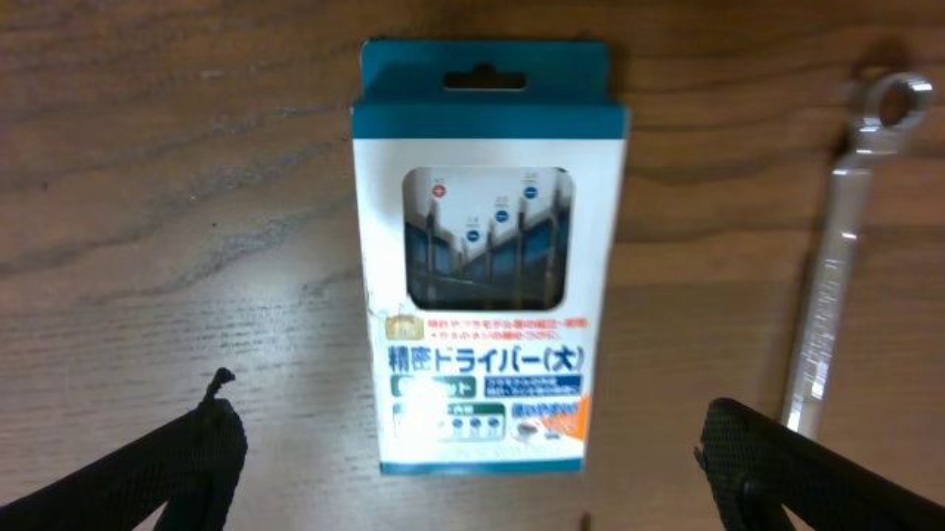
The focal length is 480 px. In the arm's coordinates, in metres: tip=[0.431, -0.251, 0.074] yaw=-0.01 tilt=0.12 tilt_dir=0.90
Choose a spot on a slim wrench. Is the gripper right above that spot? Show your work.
Slim wrench: pixel (842, 252)
Spot straight below the gripper: (455, 313)
Offset right in the image ≈ 0.140 m
Offset up in the image ≈ 0.012 m
Image right, in the arm's axes = (cos(yaw), sin(yaw)) = (cos(-0.01), sin(-0.01)) = (1.000, -0.010)
Image up, in the arm's axes = (-sin(yaw), cos(yaw)) = (0.010, 1.000)
Move = offset right · image right + offset up · image up = 0.140 · (1.000, -0.010) + 0.012 · (0.010, 1.000) = (0.140, 0.011) m
Target = tip + move = (0.431, -0.251) + (0.140, 0.011) = (0.571, -0.240) m
Length of the move = √(0.140² + 0.011²) = 0.140 m
Lined up (within 0.02 m)? 0.140 ≥ 0.02, so no
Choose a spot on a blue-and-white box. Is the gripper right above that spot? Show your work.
Blue-and-white box: pixel (488, 252)
Spot straight below the gripper: (455, 313)
Offset right in the image ≈ 0.010 m
Offset up in the image ≈ 0.019 m
Image right, in the arm's axes = (cos(yaw), sin(yaw)) = (cos(-0.01), sin(-0.01)) = (1.000, -0.010)
Image up, in the arm's axes = (-sin(yaw), cos(yaw)) = (0.010, 1.000)
Move = offset right · image right + offset up · image up = 0.010 · (1.000, -0.010) + 0.019 · (0.010, 1.000) = (0.010, 0.019) m
Target = tip + move = (0.431, -0.251) + (0.010, 0.019) = (0.441, -0.232) m
Length of the move = √(0.010² + 0.019²) = 0.021 m
Lined up (within 0.02 m)? 0.021 ≥ 0.02, so no
